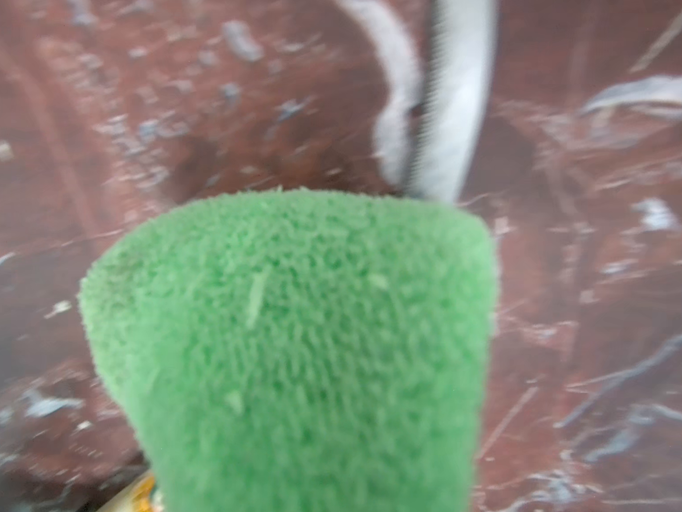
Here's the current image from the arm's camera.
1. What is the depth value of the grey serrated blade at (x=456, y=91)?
Around 0.086 m
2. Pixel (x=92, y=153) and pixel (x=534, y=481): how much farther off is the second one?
Around 0.089 m
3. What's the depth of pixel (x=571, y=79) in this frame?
Around 0.089 m
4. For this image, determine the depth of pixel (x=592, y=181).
Around 0.102 m
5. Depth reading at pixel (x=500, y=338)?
Around 0.125 m
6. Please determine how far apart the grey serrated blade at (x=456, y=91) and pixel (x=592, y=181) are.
Around 0.052 m
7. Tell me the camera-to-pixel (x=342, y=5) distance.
Around 0.074 m
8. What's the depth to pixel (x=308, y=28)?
Around 0.075 m
